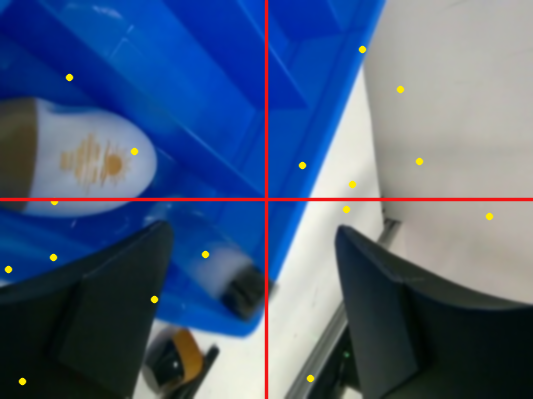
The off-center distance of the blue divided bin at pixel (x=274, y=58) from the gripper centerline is 1.1 centimetres right.
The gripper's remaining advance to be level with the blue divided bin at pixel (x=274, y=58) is 13.5 centimetres.
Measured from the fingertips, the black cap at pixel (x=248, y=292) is 5.9 centimetres away.
